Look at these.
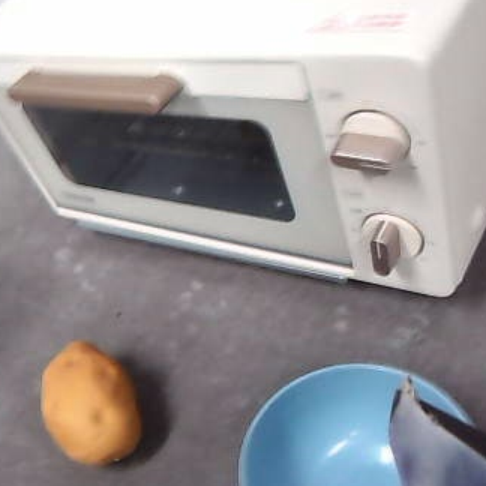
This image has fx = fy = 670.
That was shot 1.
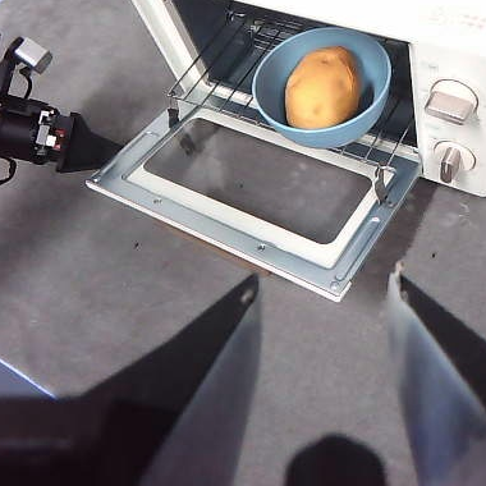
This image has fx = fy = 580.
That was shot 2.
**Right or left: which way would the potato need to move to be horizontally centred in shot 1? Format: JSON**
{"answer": "right"}

